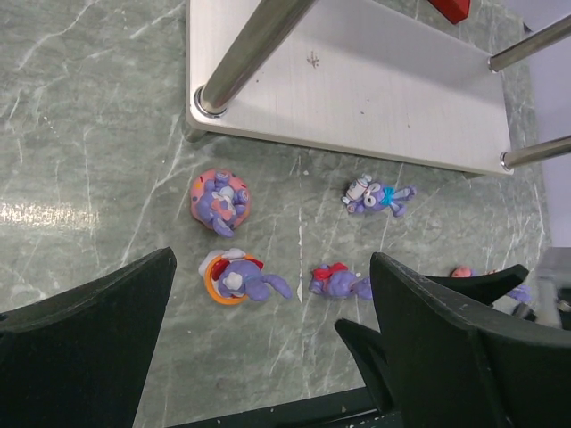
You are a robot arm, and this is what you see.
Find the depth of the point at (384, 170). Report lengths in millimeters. Approx. 487 mm
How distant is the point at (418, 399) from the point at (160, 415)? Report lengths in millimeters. Approx. 288 mm
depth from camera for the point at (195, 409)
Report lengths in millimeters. Approx. 322 mm
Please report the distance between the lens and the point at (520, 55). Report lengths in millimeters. Approx. 511 mm
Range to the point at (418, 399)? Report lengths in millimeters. Approx. 93 mm
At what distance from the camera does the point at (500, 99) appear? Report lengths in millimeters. Approx. 547 mm
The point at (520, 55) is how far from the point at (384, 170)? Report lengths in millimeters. Approx. 275 mm
